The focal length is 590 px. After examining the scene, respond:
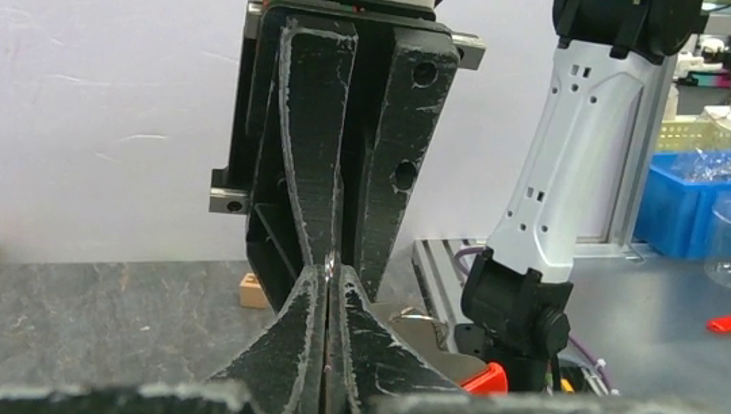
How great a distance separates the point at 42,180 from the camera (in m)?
0.77

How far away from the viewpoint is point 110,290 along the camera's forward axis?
2.348 feet

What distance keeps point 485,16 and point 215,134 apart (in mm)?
374

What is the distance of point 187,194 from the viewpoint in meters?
0.79

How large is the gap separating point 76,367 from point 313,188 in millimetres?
525

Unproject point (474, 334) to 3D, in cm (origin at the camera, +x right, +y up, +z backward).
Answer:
(11.7, -13.8, -64.1)

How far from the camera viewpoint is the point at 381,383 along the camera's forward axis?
77 millimetres

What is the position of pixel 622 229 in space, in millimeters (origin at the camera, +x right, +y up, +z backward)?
(363, -32, -850)

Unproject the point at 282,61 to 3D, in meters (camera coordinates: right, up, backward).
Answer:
(-0.024, 0.042, -0.169)

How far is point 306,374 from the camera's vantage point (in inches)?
3.17

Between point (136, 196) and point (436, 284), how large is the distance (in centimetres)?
42.1

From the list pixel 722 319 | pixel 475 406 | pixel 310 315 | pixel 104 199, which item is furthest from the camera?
pixel 104 199

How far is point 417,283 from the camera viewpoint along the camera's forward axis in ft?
2.50

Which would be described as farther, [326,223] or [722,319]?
[722,319]

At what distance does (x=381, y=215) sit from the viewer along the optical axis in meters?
0.19

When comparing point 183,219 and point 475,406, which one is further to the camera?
point 183,219

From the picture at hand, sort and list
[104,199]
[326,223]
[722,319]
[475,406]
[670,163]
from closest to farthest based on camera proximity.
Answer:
[475,406] → [326,223] → [722,319] → [104,199] → [670,163]

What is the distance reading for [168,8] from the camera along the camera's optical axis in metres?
0.69

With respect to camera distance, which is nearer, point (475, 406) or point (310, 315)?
point (475, 406)

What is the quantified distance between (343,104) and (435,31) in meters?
0.04

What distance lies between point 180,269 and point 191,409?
0.77 metres

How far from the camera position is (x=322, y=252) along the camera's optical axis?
0.597 feet

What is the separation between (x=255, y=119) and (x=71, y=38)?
2.022 feet
